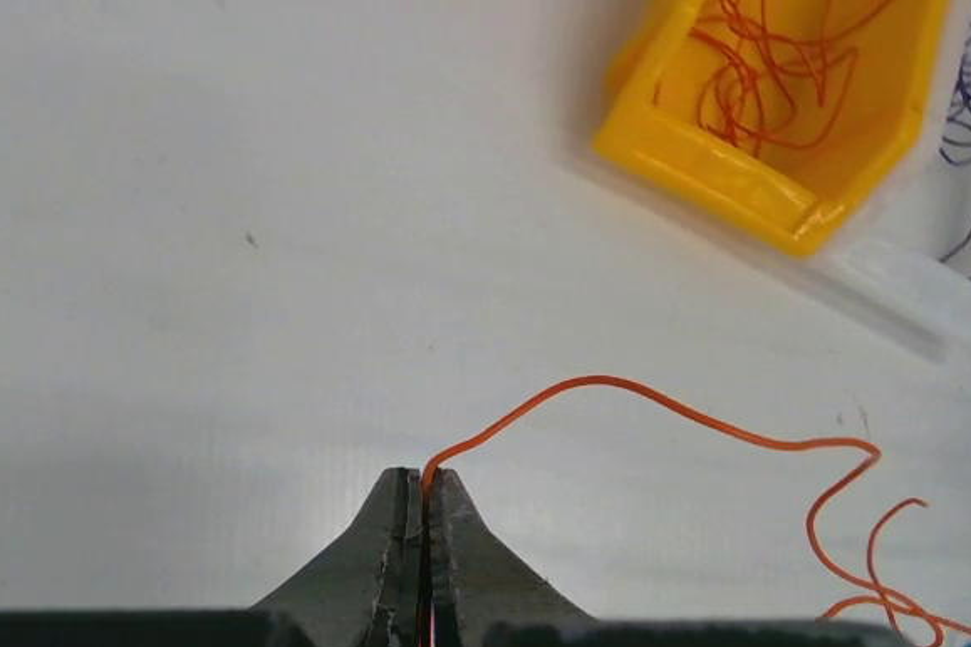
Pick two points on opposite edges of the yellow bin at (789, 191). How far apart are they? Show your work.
Actual size: about 14.1 cm
Opposite edges: (612, 66), (920, 131)
Size in pixels = sqrt((920 - 612)^2 + (131 - 66)^2) = 315 px
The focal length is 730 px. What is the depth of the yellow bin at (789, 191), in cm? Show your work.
Depth = focal length * actual size / size in pixels = 730 * 14.1 / 315 = 32.7 cm
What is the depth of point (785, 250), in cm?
34.7
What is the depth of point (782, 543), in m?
0.353
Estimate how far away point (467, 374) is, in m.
0.327
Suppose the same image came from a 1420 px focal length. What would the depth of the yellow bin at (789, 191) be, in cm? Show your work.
Depth = focal length * actual size / size in pixels = 1420 * 14.1 / 315 = 63.6 cm
